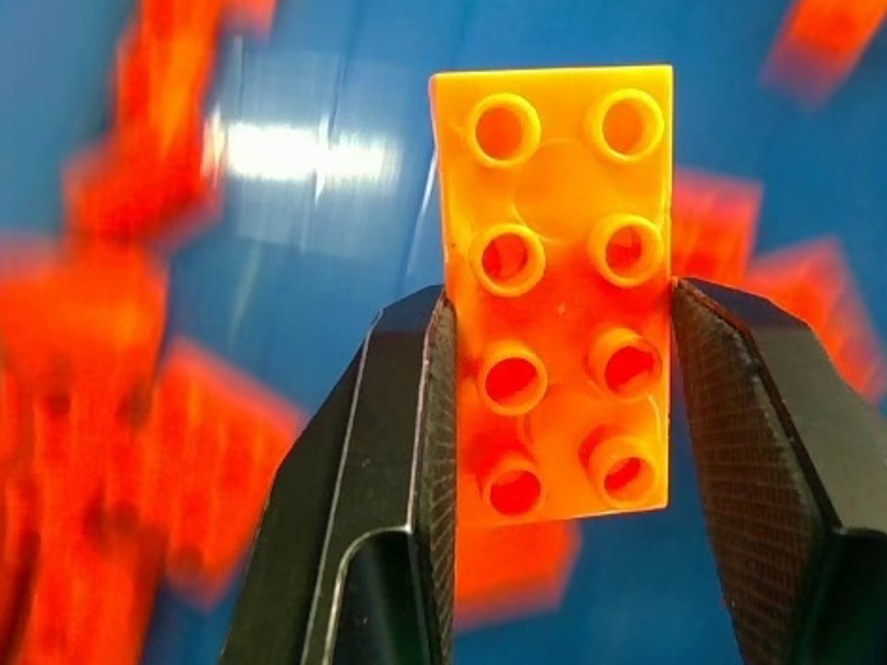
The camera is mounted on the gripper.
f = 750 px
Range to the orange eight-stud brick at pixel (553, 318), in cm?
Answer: Approximately 9.5 centimetres.
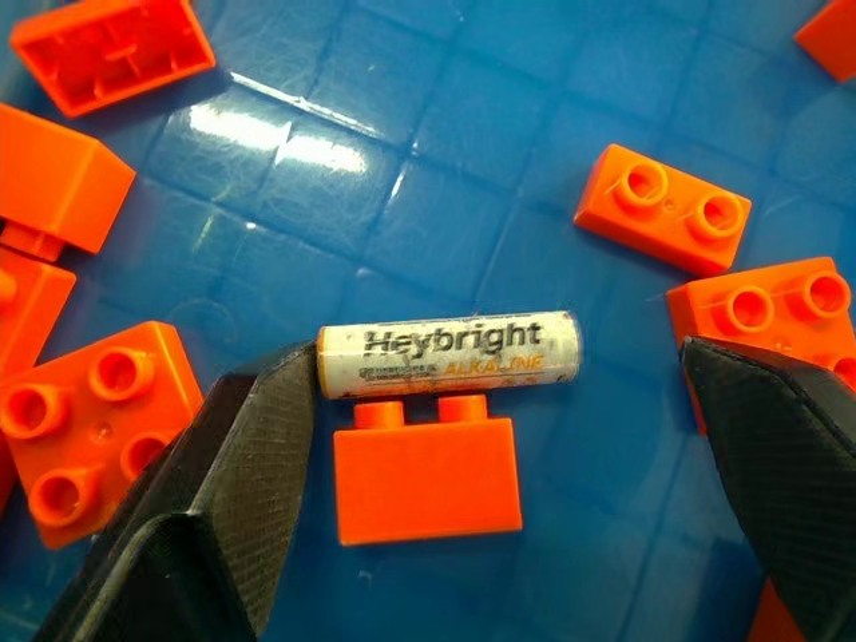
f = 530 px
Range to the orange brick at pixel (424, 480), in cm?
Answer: Approximately 9.0 centimetres.
